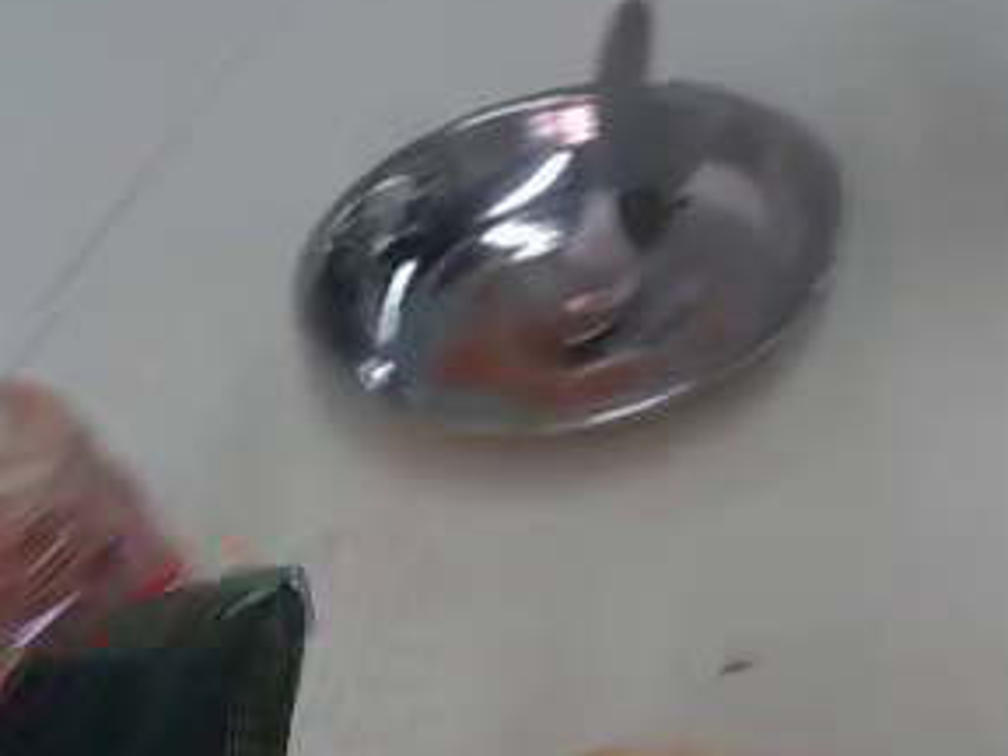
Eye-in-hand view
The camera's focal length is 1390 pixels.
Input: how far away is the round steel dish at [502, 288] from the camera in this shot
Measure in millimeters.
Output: 379
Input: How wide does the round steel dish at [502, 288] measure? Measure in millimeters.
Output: 141
